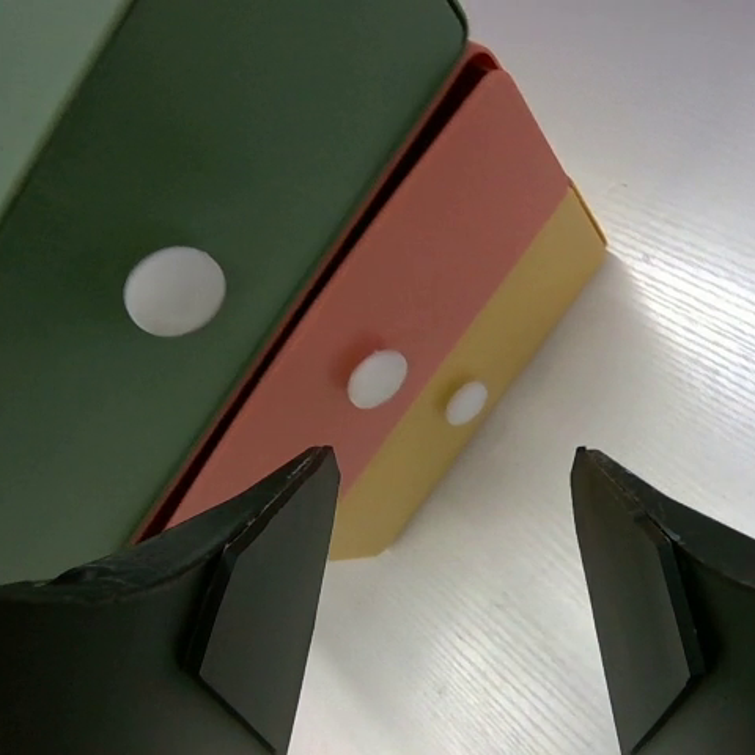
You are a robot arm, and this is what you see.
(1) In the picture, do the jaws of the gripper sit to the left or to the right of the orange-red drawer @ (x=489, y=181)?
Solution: left
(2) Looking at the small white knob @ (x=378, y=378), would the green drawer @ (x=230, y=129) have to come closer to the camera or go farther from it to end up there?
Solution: farther
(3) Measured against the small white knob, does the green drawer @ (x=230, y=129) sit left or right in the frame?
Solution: left
